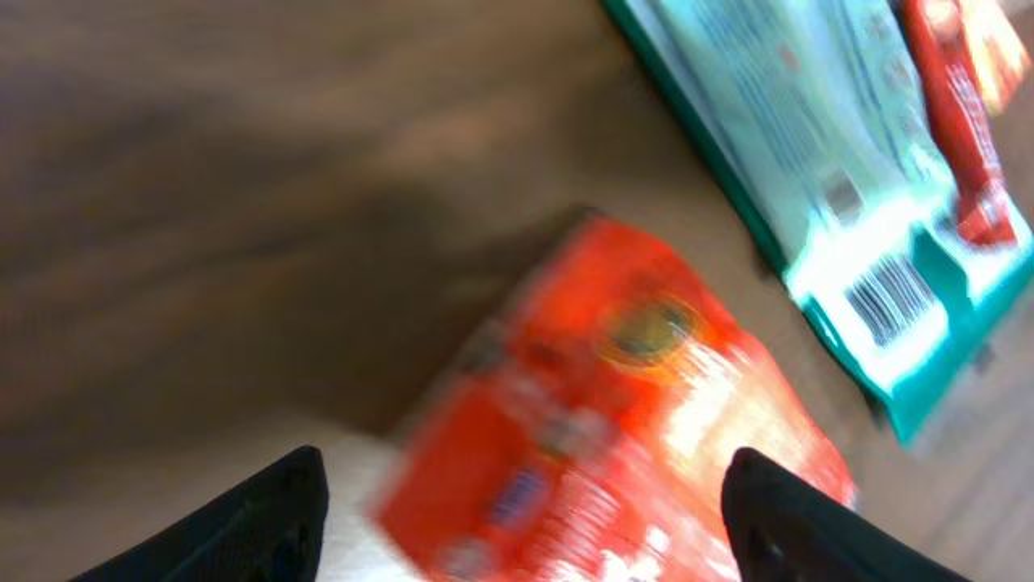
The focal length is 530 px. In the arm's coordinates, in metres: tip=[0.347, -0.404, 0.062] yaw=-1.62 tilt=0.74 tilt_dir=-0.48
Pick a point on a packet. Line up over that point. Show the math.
Packet: pixel (611, 393)
Going straight down, the gripper lands at: (437, 446)
Gap right in the picture ≈ 0.034 m
Gap up in the picture ≈ 0.016 m
Picture right, in the arm's axes = (cos(yaw), sin(yaw)) = (cos(-1.62), sin(-1.62)) = (-0.049, -0.999)
Picture up, in the arm's axes = (-sin(yaw), cos(yaw)) = (0.999, -0.049)
Move = gap right * picture right + gap up * picture up = 0.034 * (-0.049, -0.999) + 0.016 * (0.999, -0.049) = (0.014, -0.035) m
New position = tip + move = (0.347, -0.404) + (0.014, -0.035) = (0.361, -0.439) m
Distance to move = sqrt(0.014^2 + (-0.035)^2) = 0.038 m
Already lined up (within 0.02 m)? 0.038 >= 0.02, so no
